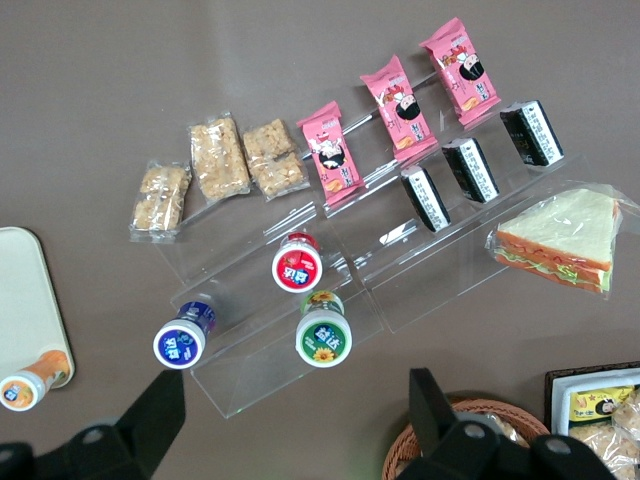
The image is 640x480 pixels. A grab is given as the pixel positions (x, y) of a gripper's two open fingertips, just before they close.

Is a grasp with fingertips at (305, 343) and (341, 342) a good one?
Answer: No

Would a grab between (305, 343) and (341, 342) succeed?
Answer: No

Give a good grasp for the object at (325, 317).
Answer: [[287, 331], [358, 327]]

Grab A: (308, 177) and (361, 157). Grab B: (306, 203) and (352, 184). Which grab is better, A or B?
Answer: A

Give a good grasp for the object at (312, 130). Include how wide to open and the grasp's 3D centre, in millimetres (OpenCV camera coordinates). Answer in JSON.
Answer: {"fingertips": [[308, 166], [354, 149]], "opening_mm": 68, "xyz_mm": [10, -114, 531]}

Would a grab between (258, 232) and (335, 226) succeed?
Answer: No

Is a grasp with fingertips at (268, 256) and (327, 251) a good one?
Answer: Yes

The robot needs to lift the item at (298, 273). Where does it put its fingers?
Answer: [[268, 279], [328, 244]]

